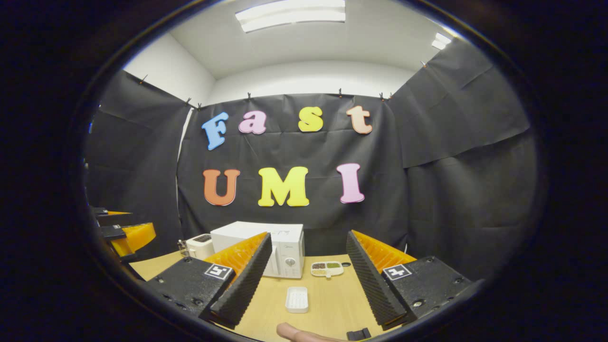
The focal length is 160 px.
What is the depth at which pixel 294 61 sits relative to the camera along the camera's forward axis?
5.256ft

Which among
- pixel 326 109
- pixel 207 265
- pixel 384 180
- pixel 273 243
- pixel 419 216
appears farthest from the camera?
pixel 326 109

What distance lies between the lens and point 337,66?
146.1 cm

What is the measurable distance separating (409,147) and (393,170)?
229mm

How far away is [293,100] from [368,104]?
642 millimetres

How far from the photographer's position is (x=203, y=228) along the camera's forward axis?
91.4cm

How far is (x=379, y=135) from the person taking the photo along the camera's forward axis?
1020mm

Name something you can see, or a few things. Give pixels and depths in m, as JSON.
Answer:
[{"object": "food tray", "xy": [327, 269], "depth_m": 0.617}]

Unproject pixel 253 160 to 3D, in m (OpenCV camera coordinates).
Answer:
(-0.381, -0.112, 1.066)

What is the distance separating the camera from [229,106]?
3.632 ft

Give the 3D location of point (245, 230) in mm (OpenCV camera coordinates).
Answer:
(-296, 314, 669)

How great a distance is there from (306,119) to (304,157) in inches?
13.25

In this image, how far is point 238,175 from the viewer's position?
1.029m

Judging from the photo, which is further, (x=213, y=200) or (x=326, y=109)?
(x=326, y=109)

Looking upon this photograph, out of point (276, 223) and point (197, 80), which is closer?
point (276, 223)

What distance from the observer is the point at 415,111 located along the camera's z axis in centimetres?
76.6

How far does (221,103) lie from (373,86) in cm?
161.8

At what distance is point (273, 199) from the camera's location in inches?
39.78
